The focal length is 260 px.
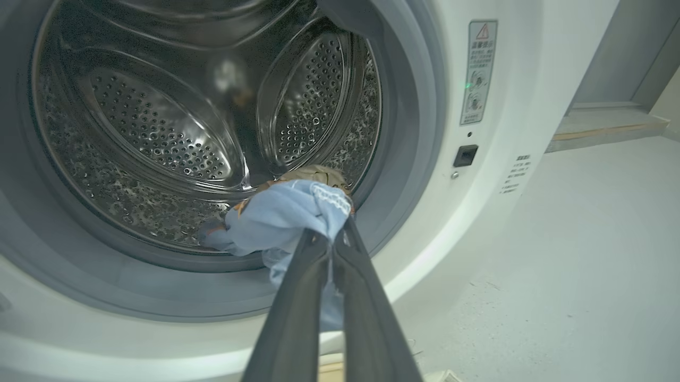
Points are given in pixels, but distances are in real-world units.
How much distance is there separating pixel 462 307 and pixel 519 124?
1.914ft

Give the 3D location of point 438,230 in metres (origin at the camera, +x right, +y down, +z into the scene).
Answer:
(0.115, 0.053, 0.302)

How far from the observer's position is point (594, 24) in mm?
191

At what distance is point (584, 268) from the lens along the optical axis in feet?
2.56

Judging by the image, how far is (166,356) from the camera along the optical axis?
0.26m

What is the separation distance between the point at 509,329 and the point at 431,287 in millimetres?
452

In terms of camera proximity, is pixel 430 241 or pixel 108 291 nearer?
pixel 108 291

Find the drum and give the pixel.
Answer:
(159, 133)

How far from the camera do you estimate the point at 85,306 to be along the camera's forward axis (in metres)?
0.20

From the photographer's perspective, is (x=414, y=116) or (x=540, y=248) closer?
(x=414, y=116)

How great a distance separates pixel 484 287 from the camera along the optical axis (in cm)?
70.9

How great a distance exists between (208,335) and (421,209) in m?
0.26

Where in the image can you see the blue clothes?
(282, 217)

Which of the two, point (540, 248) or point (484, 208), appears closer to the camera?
point (484, 208)

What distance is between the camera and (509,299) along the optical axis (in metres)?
0.68

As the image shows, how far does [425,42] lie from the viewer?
16.7 centimetres

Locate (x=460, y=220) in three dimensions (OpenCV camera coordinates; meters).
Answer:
(0.138, 0.040, 0.294)

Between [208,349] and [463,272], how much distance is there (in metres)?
0.32

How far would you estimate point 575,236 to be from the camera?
899 millimetres
